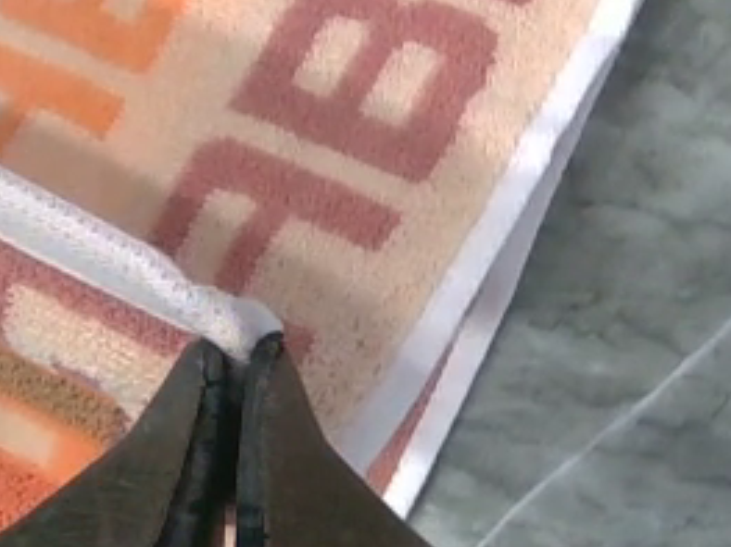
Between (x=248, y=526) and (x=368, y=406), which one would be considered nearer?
(x=248, y=526)

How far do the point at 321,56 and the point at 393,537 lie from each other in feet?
0.472

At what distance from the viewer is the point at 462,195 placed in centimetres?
20.7

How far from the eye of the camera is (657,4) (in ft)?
0.699

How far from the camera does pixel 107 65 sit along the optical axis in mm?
220

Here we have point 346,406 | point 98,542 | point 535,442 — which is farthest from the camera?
point 535,442

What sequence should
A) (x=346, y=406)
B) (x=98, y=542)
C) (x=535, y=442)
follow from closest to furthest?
(x=98, y=542)
(x=346, y=406)
(x=535, y=442)

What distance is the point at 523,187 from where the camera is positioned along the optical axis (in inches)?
8.11

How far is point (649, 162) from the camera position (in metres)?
0.217

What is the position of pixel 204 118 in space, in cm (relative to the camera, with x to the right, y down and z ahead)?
(-3.2, -3.1, 21.5)

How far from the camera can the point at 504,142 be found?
0.207 m

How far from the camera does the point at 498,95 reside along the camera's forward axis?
8.15 inches

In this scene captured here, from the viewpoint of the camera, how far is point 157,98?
21.7cm

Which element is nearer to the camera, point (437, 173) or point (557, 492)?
point (437, 173)

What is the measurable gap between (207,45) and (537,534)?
4.79 inches

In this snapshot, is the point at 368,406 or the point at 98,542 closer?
the point at 98,542

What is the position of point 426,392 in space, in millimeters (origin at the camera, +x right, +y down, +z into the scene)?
(12, 24, 227)

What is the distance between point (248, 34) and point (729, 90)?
9.3 centimetres

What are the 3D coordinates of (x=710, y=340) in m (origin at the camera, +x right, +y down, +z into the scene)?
(0.067, 0.013, 0.220)

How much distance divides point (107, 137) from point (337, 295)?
0.188 feet

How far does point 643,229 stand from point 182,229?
0.091 m

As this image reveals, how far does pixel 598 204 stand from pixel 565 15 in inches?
1.52

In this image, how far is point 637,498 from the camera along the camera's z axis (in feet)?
0.743
